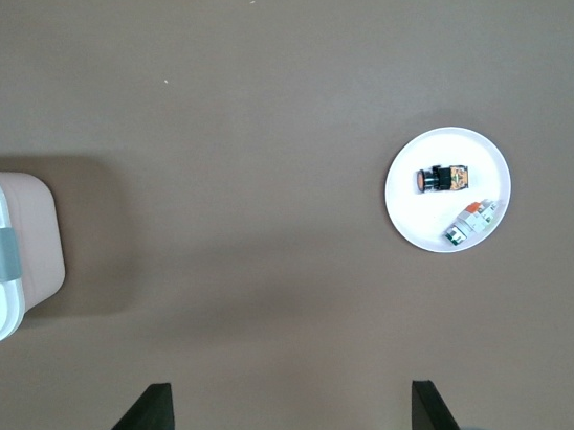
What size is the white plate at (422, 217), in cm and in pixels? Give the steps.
Actual span ≈ 18.4 cm
Edge pixels: (385, 190), (510, 190)
Span in the image = 510 − 385 = 125 px
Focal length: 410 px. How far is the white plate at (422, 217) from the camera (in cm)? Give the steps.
Depth = focal length × actual span / span in the image = 410 × 18.4 / 125 = 60.4 cm
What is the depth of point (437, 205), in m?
0.616
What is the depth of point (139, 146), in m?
0.608
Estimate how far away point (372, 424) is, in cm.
69.3
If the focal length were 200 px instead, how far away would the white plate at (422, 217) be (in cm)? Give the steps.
Depth = focal length × actual span / span in the image = 200 × 18.4 / 125 = 29.4 cm
